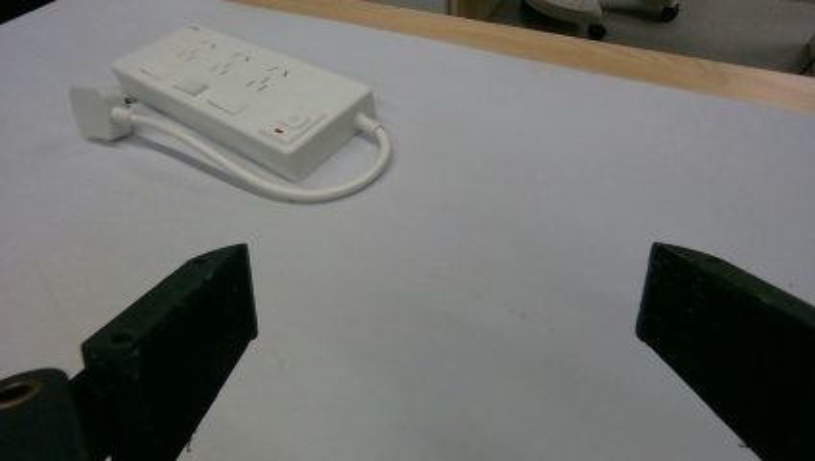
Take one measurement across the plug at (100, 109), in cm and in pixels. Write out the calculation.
Real size ~ 3.7 cm
Endpoints: (100, 89), (100, 139)
Apparent size = 139 - 89 = 50 px
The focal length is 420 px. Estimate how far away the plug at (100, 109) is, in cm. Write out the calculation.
Distance from the camera = focal length * real size / apparent size = 420 * 3.7 / 50 = 31.1 cm
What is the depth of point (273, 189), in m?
0.259
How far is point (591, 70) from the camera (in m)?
0.378
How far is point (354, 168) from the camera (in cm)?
28.0
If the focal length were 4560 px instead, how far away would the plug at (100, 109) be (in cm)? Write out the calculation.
Distance from the camera = focal length * real size / apparent size = 4560 * 3.7 / 50 = 337.4 cm
